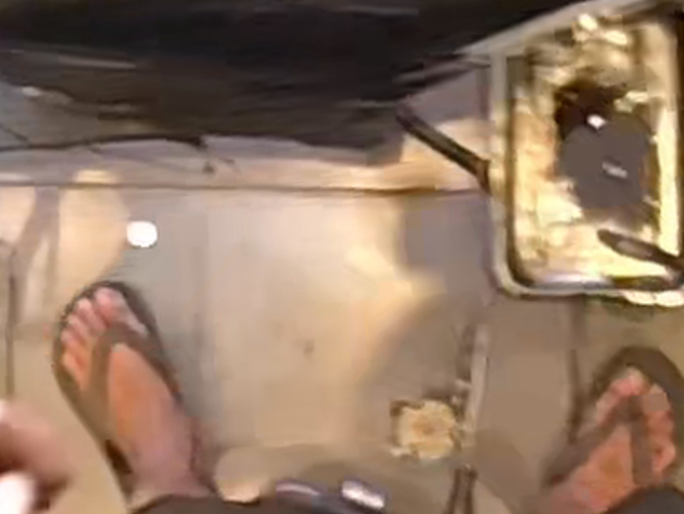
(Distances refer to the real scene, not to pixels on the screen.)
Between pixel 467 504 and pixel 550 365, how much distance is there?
173 millimetres

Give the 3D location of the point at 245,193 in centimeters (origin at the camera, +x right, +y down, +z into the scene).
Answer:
(-10.7, -7.1, 141.7)

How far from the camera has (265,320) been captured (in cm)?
143.7

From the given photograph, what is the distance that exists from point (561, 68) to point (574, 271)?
222mm

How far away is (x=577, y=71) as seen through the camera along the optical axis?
1.39 metres

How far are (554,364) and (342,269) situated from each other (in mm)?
251

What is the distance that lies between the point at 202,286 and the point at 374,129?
0.26m

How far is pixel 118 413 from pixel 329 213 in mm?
316

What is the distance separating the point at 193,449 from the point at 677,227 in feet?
1.85

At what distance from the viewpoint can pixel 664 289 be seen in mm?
1383

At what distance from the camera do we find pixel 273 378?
1.44 m

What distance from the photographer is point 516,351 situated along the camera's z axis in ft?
4.60

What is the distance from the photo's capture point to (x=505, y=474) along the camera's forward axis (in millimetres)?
1399

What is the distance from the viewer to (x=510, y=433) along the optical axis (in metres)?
1.40

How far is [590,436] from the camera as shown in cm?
138.9

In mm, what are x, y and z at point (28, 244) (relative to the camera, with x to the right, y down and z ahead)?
(-359, -15, 1461)

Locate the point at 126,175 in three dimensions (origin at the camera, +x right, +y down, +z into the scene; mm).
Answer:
(-241, -91, 1425)

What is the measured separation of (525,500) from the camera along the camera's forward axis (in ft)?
4.56
